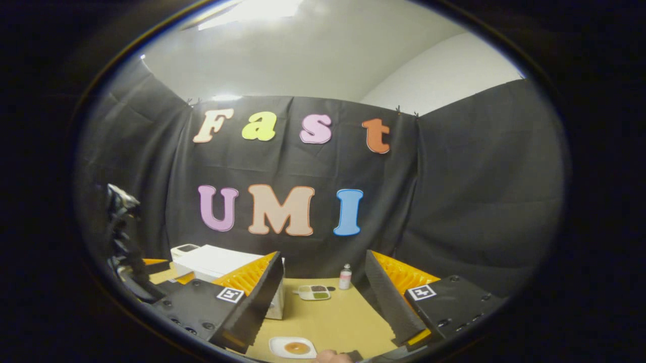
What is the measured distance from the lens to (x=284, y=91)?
201.4 centimetres

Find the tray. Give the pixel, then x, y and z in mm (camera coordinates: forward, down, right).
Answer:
(314, 292), at (678, 642, -50)

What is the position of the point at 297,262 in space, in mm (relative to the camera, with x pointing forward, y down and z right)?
(846, 518, -157)

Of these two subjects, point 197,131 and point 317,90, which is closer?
point 197,131

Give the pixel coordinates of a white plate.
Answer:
(292, 347)

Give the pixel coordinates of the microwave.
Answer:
(217, 267)

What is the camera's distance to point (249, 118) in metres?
0.88

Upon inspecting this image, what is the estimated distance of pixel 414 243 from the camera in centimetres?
86.2

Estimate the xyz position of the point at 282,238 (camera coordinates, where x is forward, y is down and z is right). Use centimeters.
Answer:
(84.0, 33.8, -22.8)

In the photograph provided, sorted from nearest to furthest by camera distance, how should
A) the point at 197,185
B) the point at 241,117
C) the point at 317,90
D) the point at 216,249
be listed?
the point at 216,249 → the point at 197,185 → the point at 241,117 → the point at 317,90

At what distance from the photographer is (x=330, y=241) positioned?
89.4 centimetres

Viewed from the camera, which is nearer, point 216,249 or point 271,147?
point 216,249

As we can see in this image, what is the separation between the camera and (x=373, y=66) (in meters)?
1.42

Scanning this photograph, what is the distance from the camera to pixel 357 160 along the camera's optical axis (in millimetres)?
942

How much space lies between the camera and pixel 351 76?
168.1cm

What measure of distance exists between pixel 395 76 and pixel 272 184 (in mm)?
1967

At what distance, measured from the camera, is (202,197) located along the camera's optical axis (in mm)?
769

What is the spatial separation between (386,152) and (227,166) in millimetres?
996

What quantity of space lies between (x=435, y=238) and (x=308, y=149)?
95.5cm

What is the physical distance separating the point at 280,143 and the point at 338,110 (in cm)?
45.1
